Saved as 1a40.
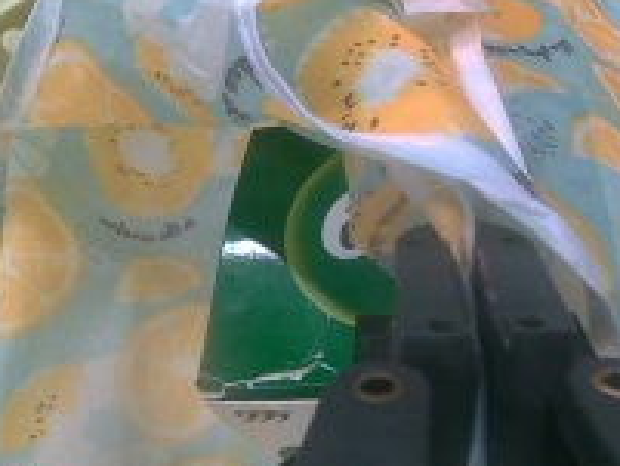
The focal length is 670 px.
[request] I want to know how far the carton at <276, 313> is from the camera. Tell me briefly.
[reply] 127mm from the camera.
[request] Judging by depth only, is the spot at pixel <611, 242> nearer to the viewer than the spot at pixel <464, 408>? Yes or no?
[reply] no
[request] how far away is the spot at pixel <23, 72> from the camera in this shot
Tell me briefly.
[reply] Estimated at 180mm.
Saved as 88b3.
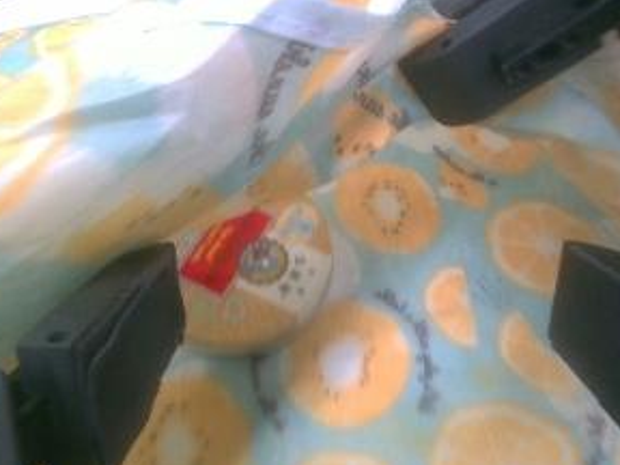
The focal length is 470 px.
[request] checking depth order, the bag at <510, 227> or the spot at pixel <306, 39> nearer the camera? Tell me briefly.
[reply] The spot at pixel <306, 39> is in front.
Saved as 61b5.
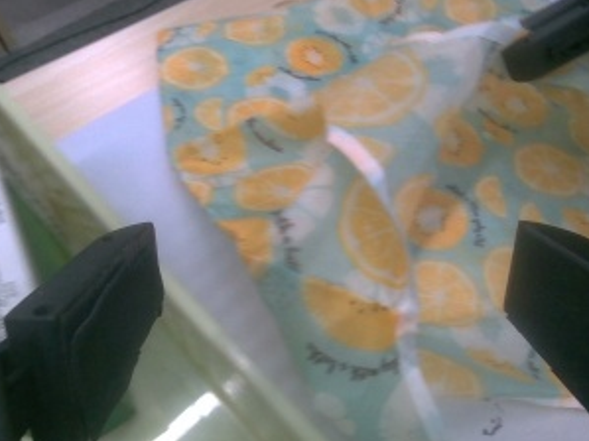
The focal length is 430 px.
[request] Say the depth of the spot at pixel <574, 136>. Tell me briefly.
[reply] Maybe 283mm.
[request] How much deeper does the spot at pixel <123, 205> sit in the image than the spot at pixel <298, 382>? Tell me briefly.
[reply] That's about 48mm.
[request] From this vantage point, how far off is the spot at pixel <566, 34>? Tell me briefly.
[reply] The depth is 210mm.
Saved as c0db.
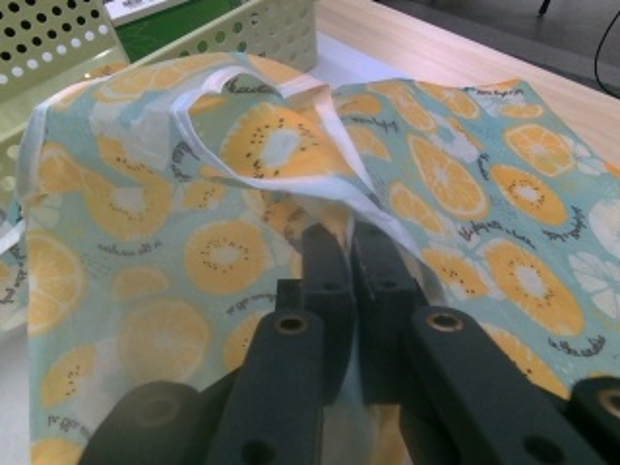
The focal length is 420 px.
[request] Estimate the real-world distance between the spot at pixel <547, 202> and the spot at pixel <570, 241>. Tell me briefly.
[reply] Estimated: 28mm.
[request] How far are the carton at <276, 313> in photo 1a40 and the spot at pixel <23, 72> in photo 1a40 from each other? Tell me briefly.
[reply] approx 101mm
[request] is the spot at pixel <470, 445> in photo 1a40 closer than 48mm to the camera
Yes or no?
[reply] no
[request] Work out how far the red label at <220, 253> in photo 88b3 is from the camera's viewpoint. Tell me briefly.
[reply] Around 180mm.
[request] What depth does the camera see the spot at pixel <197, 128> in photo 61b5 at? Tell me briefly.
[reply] It's about 288mm away.
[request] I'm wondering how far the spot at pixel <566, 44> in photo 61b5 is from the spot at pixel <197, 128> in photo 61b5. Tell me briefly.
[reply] I get 217mm.
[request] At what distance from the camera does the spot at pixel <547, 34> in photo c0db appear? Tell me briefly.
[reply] Close to 1385mm.
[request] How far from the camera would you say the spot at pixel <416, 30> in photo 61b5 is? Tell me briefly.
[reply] About 366mm from the camera.
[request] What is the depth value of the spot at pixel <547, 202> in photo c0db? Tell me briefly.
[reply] 250mm from the camera.
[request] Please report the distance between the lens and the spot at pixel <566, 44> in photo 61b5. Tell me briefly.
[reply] Looks like 212mm.
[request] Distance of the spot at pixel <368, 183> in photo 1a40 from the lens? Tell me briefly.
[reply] Depth: 133mm.
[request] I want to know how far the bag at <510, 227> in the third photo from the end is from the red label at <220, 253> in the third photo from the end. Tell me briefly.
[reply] About 122mm apart.
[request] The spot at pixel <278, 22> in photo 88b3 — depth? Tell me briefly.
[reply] Around 83mm.
